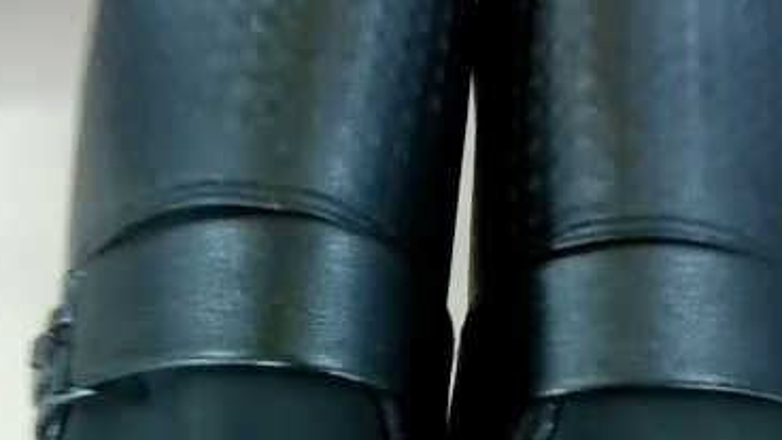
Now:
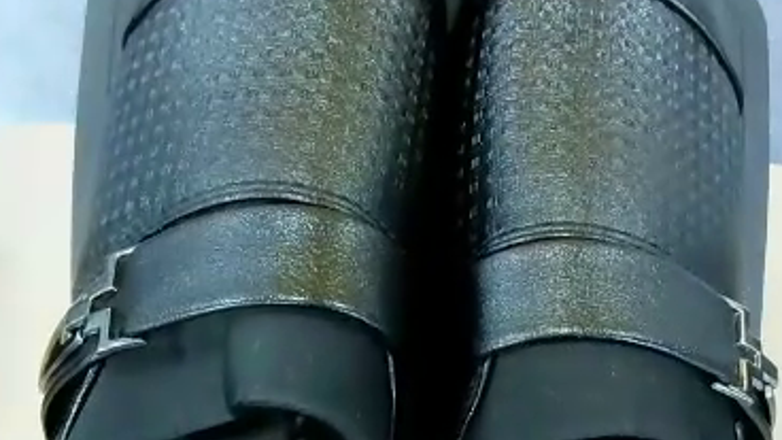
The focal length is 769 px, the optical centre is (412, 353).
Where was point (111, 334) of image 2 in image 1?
moved
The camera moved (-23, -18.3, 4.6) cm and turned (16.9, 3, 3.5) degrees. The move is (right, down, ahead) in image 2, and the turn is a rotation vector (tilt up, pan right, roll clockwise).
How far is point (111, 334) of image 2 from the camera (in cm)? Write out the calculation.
In image 1: it moved, so can't triangulate
Depth by eye ~ 12.9 cm
